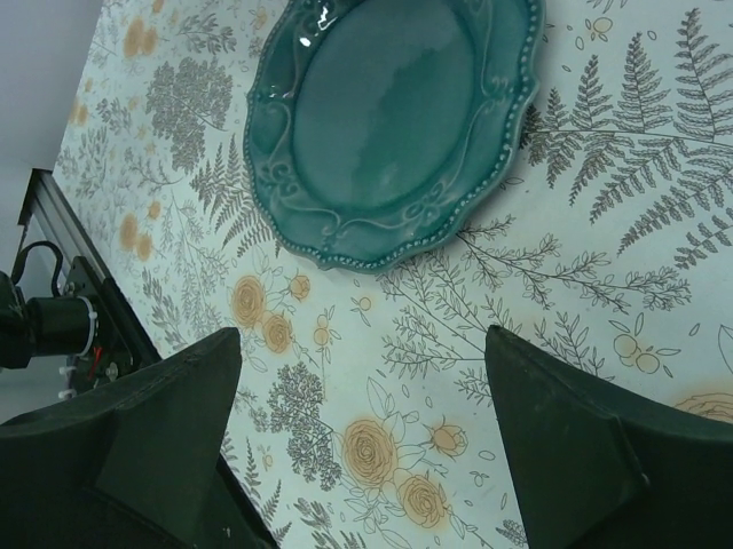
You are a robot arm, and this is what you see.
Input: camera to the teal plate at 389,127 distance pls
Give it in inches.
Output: It's roughly 10.3 in from the lens.
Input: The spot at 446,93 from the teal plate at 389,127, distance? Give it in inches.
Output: Roughly 1.5 in in a straight line.
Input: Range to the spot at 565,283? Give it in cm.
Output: Looks like 20.6 cm.
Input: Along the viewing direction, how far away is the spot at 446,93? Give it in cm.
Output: Approximately 24.0 cm.
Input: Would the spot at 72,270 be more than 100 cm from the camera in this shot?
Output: No
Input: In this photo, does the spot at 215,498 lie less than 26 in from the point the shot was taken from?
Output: Yes
